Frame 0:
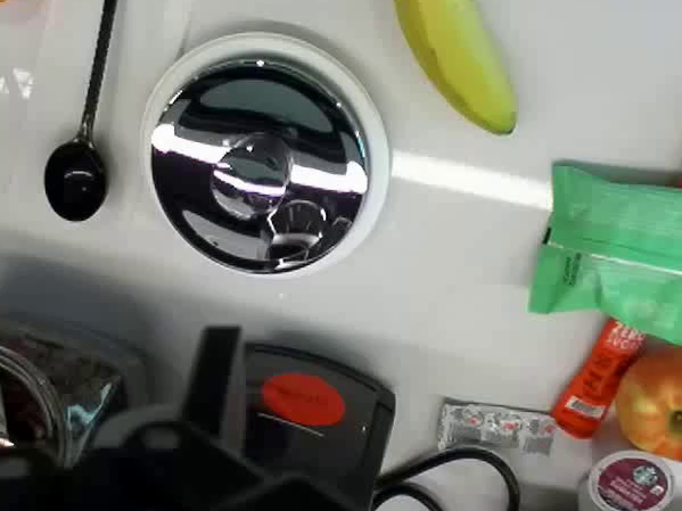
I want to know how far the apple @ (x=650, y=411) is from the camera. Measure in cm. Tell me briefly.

Depth: 48.1 centimeters.

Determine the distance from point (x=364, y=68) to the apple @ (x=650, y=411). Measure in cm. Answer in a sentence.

It's about 25.4 centimeters.

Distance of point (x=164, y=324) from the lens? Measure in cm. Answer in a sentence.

It's roughly 56.2 centimeters from the lens.

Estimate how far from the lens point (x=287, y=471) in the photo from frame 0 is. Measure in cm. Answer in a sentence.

Point (x=287, y=471) in the photo from frame 0 sits about 45.0 centimeters away.

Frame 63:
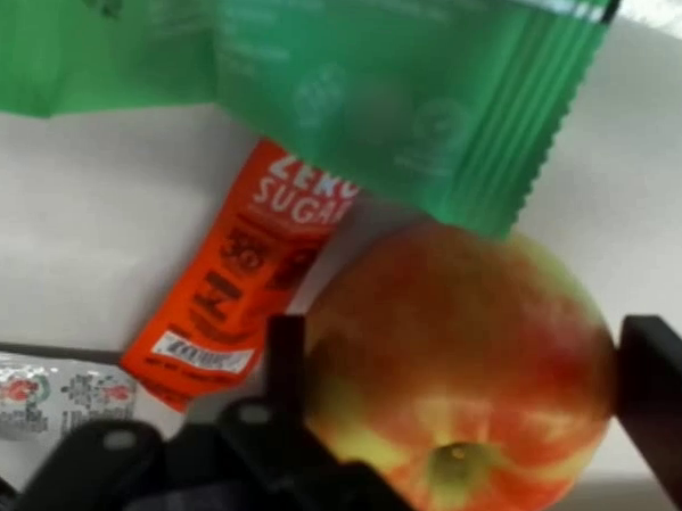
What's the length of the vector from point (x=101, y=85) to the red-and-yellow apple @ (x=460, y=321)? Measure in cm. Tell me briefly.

About 7.3 centimeters, straight-line.

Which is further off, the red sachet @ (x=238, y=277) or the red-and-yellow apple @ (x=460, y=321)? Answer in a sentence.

That would be the red sachet.

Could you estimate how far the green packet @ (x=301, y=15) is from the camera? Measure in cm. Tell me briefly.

Looks like 12.4 centimeters.

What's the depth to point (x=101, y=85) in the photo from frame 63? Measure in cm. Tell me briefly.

Roughly 13.3 centimeters.

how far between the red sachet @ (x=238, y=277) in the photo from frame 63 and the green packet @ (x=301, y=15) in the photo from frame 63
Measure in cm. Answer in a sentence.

I get 7.0 centimeters.

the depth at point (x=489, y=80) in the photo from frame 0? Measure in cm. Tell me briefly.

About 44.8 centimeters from the camera.

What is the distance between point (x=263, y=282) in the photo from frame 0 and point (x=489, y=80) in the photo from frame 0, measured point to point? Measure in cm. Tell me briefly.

Best guess: 19.3 centimeters.

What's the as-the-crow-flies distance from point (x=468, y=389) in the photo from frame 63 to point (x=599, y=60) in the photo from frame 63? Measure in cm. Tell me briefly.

Roughly 7.3 centimeters.

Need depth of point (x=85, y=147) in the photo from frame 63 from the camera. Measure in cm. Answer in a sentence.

It's about 16.7 centimeters away.

